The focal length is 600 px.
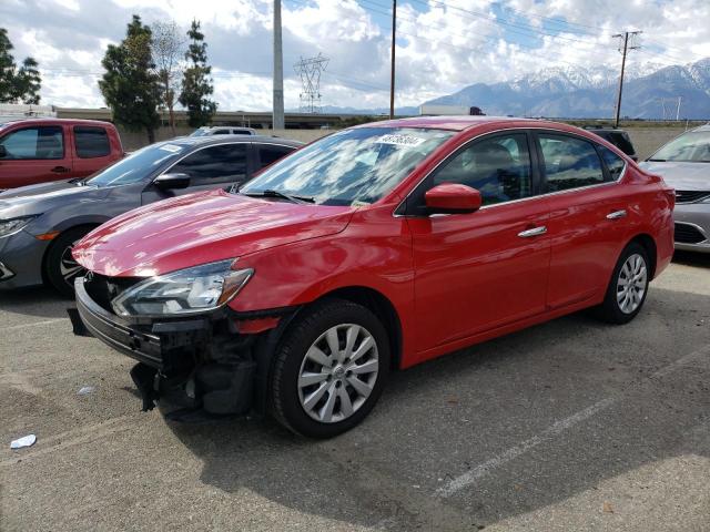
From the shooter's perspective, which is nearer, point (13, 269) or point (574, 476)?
point (574, 476)

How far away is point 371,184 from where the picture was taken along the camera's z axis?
3.57 metres

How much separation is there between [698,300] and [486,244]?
11.6ft

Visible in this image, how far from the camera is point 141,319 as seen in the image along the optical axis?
280 centimetres

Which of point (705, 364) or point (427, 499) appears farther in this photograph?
point (705, 364)

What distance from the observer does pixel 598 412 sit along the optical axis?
357cm

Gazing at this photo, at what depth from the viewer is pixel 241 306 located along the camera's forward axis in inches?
109

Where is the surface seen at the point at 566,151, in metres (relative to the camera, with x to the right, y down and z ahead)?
(1.61, -0.87, 4.52)

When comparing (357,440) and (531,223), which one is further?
(531,223)

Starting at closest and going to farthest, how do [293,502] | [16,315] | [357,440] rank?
1. [293,502]
2. [357,440]
3. [16,315]

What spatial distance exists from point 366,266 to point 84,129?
7.28 m

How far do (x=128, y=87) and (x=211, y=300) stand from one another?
4444 cm

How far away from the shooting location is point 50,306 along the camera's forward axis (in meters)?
5.63

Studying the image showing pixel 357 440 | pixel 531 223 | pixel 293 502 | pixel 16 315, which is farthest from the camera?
pixel 16 315

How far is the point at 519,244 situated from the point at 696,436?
1.49m

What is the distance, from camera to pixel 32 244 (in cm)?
547

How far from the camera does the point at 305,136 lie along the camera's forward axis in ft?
139

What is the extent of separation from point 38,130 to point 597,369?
8124 mm

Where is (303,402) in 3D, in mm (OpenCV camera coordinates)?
(-263, 698, 3029)

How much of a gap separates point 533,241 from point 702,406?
1.44 meters

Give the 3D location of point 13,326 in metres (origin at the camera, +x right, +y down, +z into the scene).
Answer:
(-2.89, 0.51, 5.04)

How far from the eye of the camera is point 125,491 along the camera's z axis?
8.95ft

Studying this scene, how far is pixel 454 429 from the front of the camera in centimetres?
334
